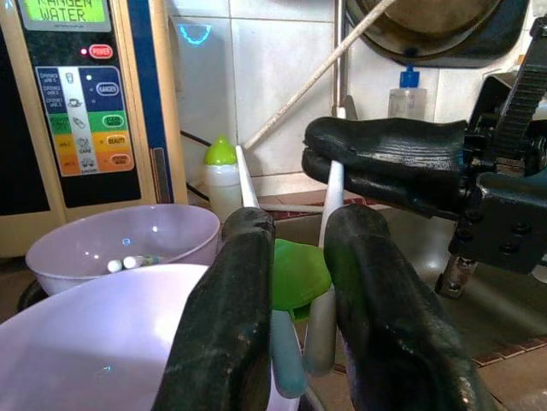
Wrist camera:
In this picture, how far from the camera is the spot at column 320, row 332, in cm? 8.6 cm
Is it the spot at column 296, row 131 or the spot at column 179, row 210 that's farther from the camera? the spot at column 296, row 131
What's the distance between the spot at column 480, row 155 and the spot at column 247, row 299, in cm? 11.8 cm
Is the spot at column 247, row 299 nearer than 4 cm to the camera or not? nope
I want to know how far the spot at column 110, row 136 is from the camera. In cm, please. 33.9 cm
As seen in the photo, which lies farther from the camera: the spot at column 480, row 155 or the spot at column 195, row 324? the spot at column 480, row 155
